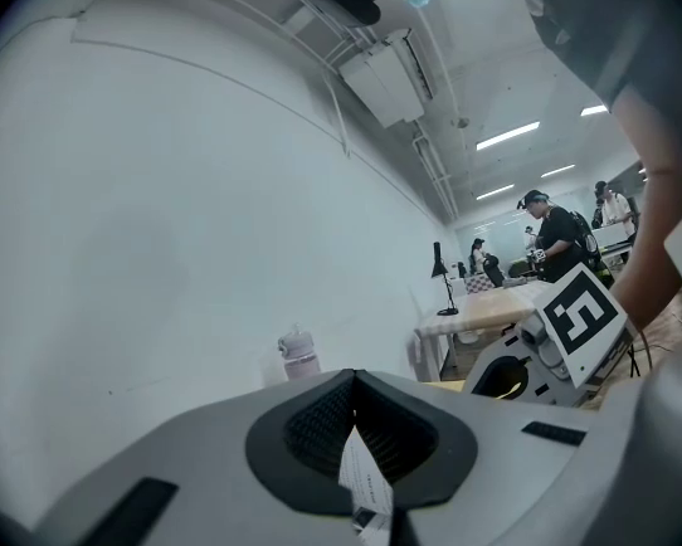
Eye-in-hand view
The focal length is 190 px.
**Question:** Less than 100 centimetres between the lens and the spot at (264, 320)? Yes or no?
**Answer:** Yes.

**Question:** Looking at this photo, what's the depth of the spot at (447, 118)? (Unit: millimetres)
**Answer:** Maybe 2417 millimetres.

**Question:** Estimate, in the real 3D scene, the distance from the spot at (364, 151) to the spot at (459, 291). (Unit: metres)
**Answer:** Straight line: 2.187 metres.

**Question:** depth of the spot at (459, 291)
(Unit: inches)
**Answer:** 94.9 inches, roughly.

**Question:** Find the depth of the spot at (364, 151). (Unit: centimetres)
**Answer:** Maybe 161.1 centimetres.

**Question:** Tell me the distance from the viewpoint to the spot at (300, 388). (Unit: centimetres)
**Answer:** Looks like 8.4 centimetres.

